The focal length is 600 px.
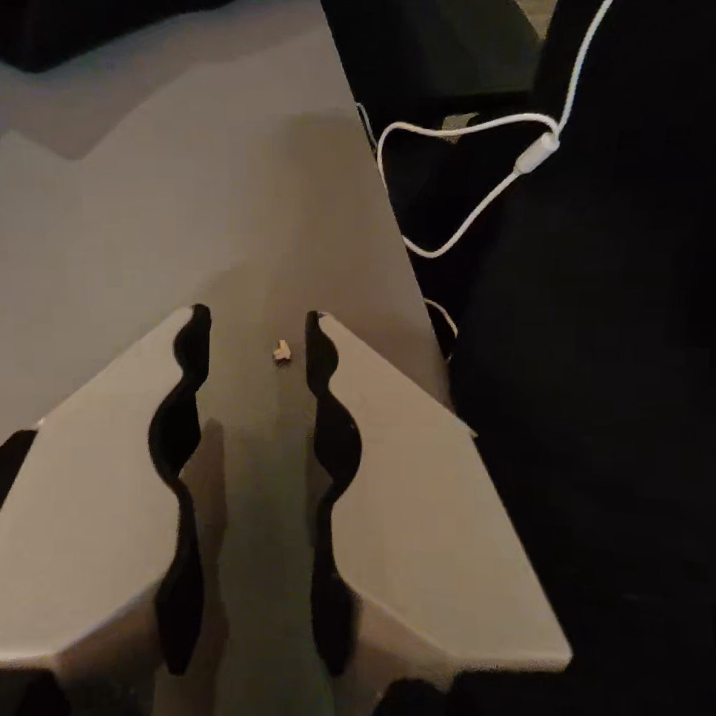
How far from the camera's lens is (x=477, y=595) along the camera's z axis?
0.07 metres

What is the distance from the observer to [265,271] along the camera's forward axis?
196mm

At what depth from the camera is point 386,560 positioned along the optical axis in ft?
0.25

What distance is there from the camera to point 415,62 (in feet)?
1.14

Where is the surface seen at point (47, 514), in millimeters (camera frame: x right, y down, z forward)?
(-42, 21, 74)

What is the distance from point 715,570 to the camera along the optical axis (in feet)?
0.47

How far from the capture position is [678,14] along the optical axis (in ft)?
0.51

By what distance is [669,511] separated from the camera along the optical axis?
0.15 m

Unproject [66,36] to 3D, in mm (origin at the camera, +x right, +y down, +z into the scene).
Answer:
(-107, -115, 204)

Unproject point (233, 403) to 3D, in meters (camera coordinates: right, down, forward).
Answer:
(-0.039, 0.014, 0.173)

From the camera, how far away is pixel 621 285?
16.4 centimetres

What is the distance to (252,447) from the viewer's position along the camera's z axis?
169 millimetres

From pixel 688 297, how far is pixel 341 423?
0.317ft
